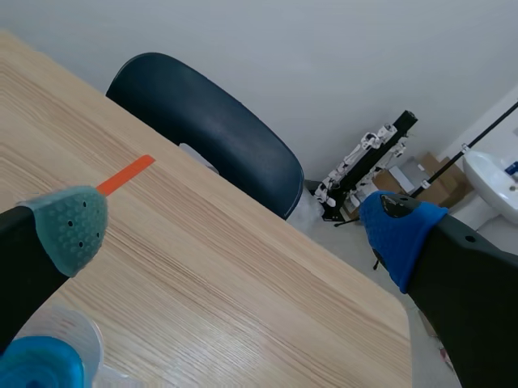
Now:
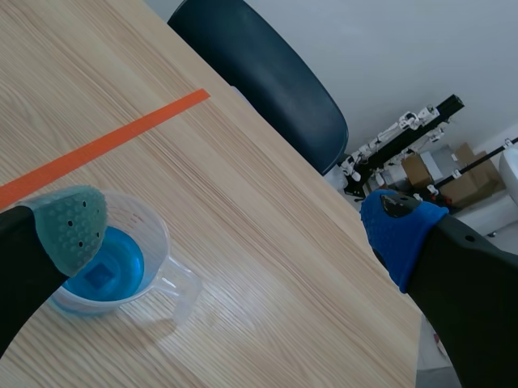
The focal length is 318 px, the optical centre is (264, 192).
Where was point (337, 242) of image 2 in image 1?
[309, 288]
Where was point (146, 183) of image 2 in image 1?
[88, 269]
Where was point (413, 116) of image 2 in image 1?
[373, 136]
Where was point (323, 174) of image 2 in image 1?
[285, 217]
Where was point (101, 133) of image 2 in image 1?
hidden
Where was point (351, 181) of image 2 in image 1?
[327, 207]
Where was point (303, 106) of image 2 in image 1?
[254, 152]
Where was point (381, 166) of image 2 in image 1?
[354, 188]
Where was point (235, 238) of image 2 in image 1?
[195, 309]
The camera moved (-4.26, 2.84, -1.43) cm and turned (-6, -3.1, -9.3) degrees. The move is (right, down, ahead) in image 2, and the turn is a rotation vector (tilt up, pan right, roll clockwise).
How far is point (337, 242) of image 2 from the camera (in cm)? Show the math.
Match in image 1: (309, 288)
Lens distortion: small
With the camera's turn undone = (309, 288) rotated by (6, 3.1, 9.3) degrees = (312, 261)
Disparity in x = 312 − 337 = -25 px
Pixels from centre = 312 − 264 = 48 px
Depth = (focal length × move right − pixels from centre × move ahead) / disparity = (318 × (-4.26) − 48 × (-1.43)) / (-25) = (-1354.68 − (-68.64)) / (-25) = -1286.04 / (-25) = 51.4 cm
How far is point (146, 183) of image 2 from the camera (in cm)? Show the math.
Match in image 1: (88, 269)
Lens distortion: small
With the camera's turn undone = (88, 269) rotated by (6, 3.1, 9.3) degrees = (105, 206)
Disparity in x = 105 − 146 = -41 px
Pixels from centre = 105 − 264 = -159 px
Depth = (focal length × move right − pixels from centre × move ahead) / disparity = (318 × (-4.26) − (-159) × (-1.43)) / (-41) = (-1354.68 − 227.37) / (-41) = -1582.05 / (-41) = 38.6 cm
